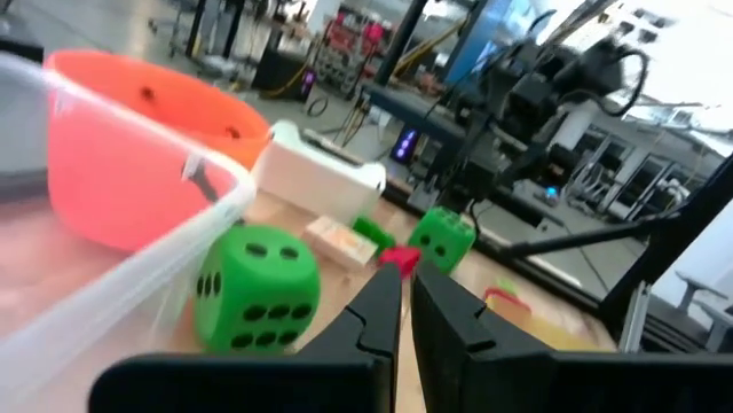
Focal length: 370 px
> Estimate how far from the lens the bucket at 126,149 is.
238 mm
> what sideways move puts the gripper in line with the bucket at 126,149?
Left 168 mm
